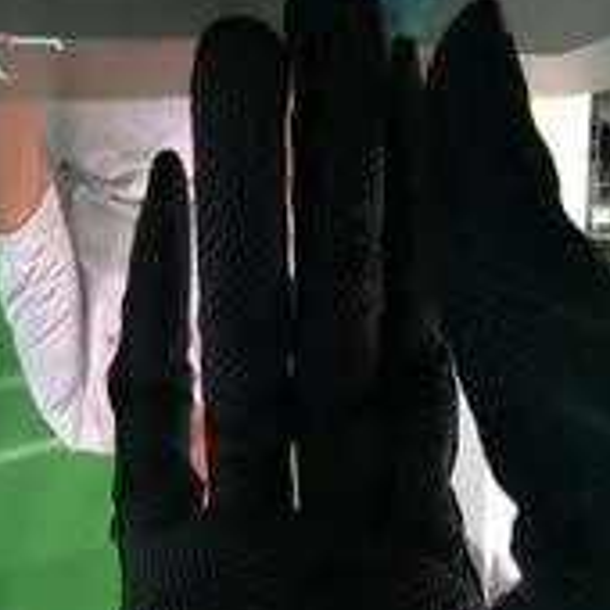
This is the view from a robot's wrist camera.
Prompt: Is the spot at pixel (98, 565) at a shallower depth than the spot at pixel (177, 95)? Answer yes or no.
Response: No.

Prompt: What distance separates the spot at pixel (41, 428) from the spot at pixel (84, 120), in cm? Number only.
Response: 77.0

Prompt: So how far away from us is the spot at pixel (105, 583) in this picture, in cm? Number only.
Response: 126.6

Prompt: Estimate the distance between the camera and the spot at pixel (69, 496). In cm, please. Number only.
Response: 117.4

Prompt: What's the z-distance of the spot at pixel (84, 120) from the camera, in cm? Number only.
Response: 57.8

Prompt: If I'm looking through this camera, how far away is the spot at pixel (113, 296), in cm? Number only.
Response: 61.0

